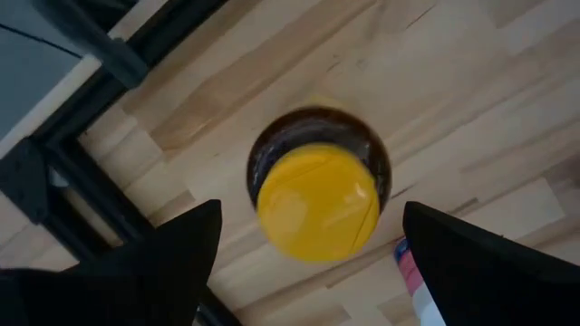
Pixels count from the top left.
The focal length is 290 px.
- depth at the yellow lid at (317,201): 10.6cm.
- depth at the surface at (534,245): 24.7cm.
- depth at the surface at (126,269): 5.7cm.
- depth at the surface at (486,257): 7.0cm.
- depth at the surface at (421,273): 9.7cm.
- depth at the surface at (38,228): 29.0cm.
